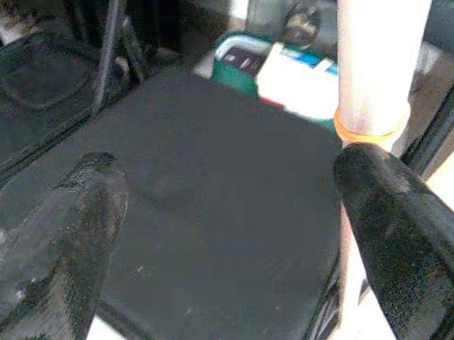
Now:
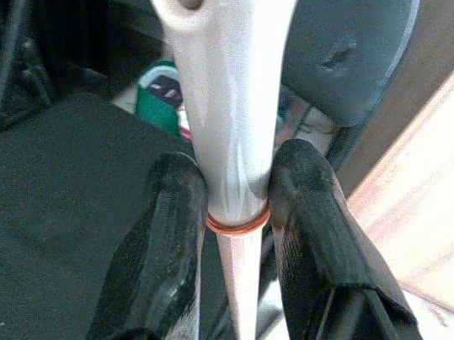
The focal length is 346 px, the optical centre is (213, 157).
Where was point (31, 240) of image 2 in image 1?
[152, 197]
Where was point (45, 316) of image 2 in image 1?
[176, 260]
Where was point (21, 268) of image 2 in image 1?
[148, 221]
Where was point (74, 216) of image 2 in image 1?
[184, 175]
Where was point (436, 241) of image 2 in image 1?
out of view
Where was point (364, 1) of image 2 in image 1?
out of view
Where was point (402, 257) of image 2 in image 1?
out of view
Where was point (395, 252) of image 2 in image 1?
out of view
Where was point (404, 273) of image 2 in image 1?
out of view
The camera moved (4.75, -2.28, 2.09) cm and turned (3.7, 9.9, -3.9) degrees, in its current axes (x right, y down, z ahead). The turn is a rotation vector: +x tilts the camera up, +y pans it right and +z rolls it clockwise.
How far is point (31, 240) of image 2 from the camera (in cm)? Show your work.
Match in image 1: (152, 197)
Lens distortion: small
Corrected for the turn = (152, 197) rotated by (-3.7, -9.9, 3.9) degrees = (83, 216)
Disparity in x = 83 - 31 = 52 px
Pixels from centre = 83 - 213 = -130 px
Depth = (focal length * move right - pixels from centre * move ahead) / disparity = (346 * 4.75 - (-130) * 2.09) / 52 = (1643.5 - (-271.7)) / 52 = 1915.2 / 52 = 36.8 cm
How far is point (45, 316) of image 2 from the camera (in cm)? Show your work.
Match in image 1: (176, 260)
Lens distortion: small
Corrected for the turn = (176, 260) rotated by (-3.7, -9.9, 3.9) degrees = (104, 284)
Disparity in x = 104 - 45 = 59 px
Pixels from centre = 104 - 213 = -109 px
Depth = (focal length * move right - pixels from centre * move ahead) / disparity = (346 * 4.75 - (-109) * 2.09) / 59 = (1643.5 - (-227.81)) / 59 = 1871.31 / 59 = 31.7 cm
